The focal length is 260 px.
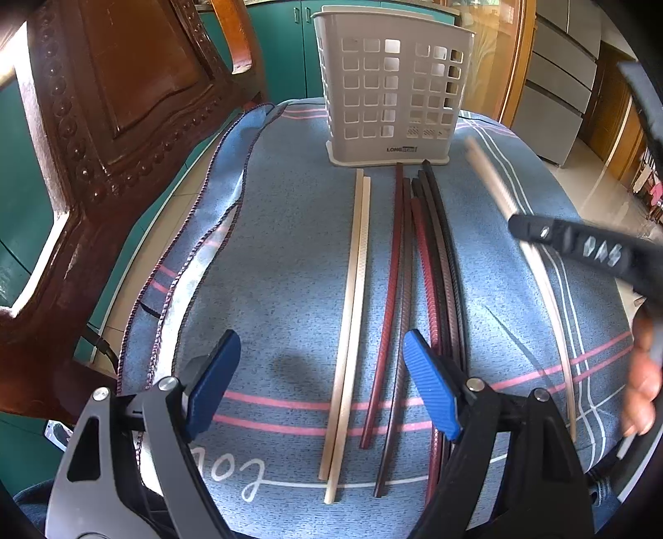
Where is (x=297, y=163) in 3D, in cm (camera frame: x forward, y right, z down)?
(24.2, -2.3, -10.5)

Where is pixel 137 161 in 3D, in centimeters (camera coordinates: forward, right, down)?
(12.1, -11.6, -6.8)

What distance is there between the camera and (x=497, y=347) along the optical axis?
0.128m

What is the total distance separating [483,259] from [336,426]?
0.514ft

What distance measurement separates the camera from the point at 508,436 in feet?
0.308

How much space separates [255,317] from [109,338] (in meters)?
0.785

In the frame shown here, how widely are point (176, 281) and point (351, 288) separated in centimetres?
12.0

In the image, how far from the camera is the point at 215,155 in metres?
0.241

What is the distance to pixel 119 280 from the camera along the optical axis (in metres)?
0.669

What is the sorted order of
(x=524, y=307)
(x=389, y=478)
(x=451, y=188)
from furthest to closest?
(x=451, y=188)
(x=524, y=307)
(x=389, y=478)

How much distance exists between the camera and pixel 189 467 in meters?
0.042

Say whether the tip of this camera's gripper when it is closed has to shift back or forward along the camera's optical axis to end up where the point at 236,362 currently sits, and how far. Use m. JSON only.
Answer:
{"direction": "back", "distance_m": 0.024}

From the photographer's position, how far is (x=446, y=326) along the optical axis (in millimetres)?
141

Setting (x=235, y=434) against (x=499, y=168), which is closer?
(x=235, y=434)

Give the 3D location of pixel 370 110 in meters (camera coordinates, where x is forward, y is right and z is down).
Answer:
(0.199, 0.046, -0.144)

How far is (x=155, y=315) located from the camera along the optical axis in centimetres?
14.7

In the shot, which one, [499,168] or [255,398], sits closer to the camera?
[255,398]

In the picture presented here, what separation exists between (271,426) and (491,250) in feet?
0.654

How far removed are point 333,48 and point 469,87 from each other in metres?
1.314

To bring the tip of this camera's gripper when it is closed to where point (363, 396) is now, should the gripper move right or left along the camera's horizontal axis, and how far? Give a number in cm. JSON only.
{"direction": "right", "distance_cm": 2.3}

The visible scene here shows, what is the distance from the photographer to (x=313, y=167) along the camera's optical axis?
0.785 feet

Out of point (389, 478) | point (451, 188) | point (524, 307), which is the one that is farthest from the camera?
point (451, 188)

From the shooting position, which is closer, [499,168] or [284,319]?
[284,319]

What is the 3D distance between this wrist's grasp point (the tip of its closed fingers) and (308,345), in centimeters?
1.5

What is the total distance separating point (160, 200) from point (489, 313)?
107.7 centimetres

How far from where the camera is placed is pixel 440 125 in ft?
0.687

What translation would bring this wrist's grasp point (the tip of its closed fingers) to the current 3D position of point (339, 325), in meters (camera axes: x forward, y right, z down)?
(0.017, 0.011, -0.001)
